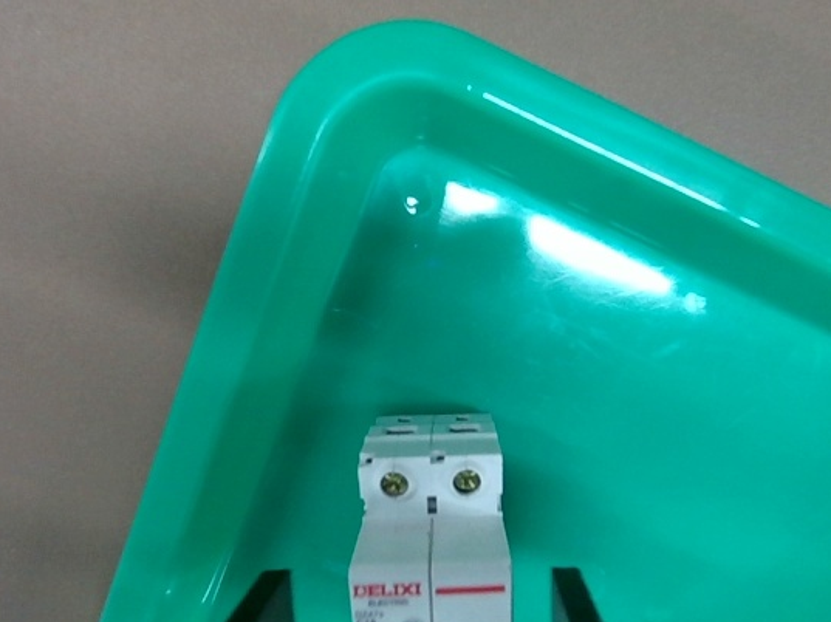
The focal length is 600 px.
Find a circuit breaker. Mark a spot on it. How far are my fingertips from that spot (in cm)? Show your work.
Where the fingertips would meet: pixel (420, 591), depth ≈ 16.4 cm
Circuit breaker: pixel (432, 573), depth ≈ 12.9 cm
Forward = object depth - fingertip depth = 12.9 - 16.4 = -3.5 cm
Right of the fingertips ≈ 0.5 cm
Down from the fingertips ≈ -1.7 cm
Total distance = √(forward² + right² + down²) = √((-3.5)² + 0.5² + (-1.7)²) = 3.9 cm
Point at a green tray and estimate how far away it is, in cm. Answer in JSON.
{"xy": [270, 217], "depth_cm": 14.5}
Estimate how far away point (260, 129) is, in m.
0.168
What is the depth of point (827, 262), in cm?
14.8
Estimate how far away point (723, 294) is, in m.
0.178
